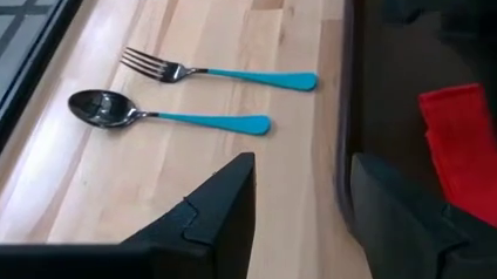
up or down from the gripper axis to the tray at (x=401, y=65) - down
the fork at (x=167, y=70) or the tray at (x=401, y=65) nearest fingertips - the tray
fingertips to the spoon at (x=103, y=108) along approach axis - 10 in
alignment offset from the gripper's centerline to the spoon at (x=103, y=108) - 7 in to the left / 3 in down
